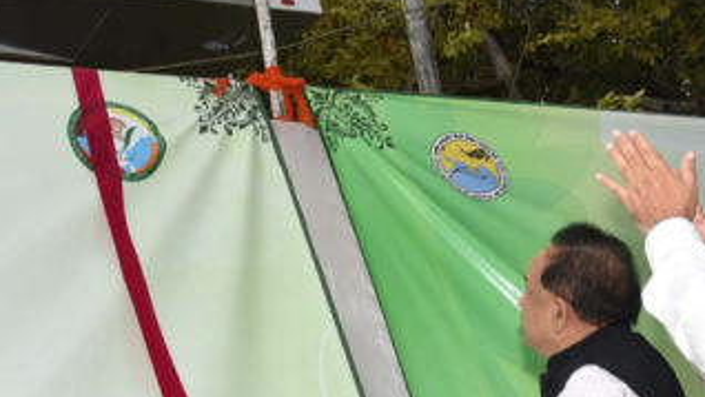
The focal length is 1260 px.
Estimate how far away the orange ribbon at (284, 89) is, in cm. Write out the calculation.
Endpoints: (262, 70), (315, 126)
Actual span ~ 21.0 cm
Span in pixels = sqrt((315 - 262)**2 + (126 - 70)**2) = 77 px
Depth = focal length * actual span / span in pixels = 1260 * 21.0 / 77 = 343.6 cm
